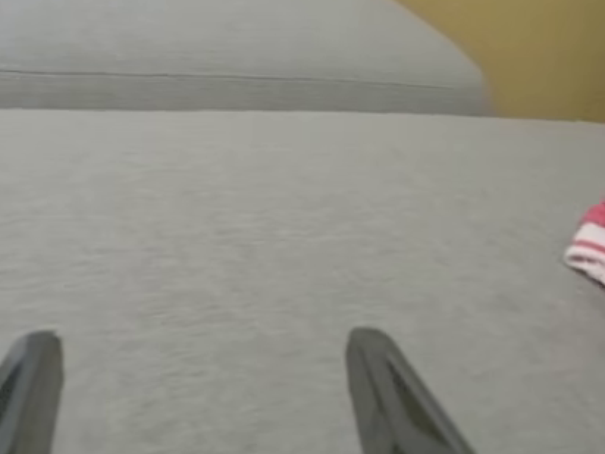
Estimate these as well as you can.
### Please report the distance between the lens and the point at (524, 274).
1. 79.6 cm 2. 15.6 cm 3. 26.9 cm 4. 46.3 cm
3. 26.9 cm

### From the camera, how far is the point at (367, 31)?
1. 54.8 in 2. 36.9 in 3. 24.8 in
3. 24.8 in

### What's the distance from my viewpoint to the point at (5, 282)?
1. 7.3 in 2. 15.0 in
1. 7.3 in

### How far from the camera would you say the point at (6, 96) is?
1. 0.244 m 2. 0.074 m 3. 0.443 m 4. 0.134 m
3. 0.443 m

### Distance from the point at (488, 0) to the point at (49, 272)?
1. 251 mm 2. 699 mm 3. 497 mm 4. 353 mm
2. 699 mm

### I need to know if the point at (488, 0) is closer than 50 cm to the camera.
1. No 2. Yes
1. No

